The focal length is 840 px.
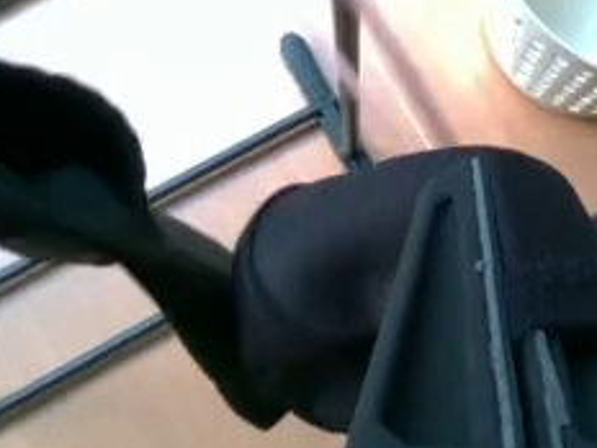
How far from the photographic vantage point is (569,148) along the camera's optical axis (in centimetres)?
126.6

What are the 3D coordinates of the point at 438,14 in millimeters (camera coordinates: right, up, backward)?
(220, 327, -1299)

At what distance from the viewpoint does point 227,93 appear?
4.301ft

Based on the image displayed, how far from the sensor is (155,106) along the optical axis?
1313mm

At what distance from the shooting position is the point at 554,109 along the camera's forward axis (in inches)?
49.15

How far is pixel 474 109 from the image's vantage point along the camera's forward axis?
1279mm

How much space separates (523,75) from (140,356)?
2.250ft

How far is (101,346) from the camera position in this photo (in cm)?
126.3

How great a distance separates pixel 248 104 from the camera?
1.307 metres

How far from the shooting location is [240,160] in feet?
4.235

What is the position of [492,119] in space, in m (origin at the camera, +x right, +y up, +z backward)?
(0.300, 0.161, -1.274)

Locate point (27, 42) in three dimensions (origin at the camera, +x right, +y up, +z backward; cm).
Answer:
(-39.6, 27.0, -133.4)

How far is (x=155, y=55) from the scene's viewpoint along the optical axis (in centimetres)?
132.3
